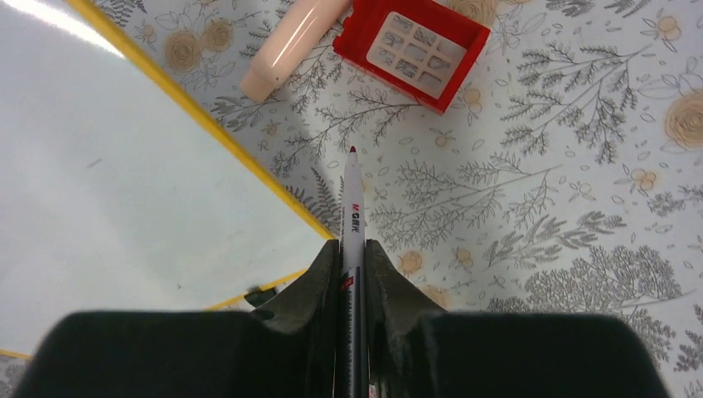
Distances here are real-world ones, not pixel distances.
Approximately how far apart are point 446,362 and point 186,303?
1.062 ft

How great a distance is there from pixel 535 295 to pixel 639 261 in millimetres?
80

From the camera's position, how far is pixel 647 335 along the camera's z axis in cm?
27.8

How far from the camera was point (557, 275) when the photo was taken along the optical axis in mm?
288

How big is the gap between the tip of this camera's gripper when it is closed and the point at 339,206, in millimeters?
174

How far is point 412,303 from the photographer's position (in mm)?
82

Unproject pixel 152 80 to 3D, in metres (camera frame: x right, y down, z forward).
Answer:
(-0.091, -0.055, 0.159)

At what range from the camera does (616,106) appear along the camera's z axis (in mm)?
265

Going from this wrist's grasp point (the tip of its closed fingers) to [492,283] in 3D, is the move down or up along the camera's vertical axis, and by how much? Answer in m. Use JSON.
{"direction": "down", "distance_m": 0.049}

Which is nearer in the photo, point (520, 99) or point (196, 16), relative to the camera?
point (520, 99)

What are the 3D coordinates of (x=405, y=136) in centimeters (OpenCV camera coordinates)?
(4.3, -5.6, 30.2)

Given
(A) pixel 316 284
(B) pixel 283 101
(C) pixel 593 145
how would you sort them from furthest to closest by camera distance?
(B) pixel 283 101, (C) pixel 593 145, (A) pixel 316 284

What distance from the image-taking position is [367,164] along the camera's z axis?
0.312 metres

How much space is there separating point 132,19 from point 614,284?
1.618ft

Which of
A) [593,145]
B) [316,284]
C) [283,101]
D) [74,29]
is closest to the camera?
[316,284]

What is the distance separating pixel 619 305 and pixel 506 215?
111 mm

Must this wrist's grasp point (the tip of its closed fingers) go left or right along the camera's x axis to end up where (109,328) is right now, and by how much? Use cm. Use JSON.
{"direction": "left", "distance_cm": 2.2}

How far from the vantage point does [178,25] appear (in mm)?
337

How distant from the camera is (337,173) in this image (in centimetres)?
31.9

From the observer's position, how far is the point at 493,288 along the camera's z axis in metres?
0.300

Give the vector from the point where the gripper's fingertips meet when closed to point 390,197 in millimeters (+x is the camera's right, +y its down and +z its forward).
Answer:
(32, -23, 161)

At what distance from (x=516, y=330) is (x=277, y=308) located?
57 mm

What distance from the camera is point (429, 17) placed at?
0.275 meters

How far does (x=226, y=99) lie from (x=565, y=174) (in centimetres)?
30.0

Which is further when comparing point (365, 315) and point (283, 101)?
point (283, 101)

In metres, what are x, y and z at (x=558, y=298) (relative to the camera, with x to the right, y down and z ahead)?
(0.166, 0.078, 0.289)
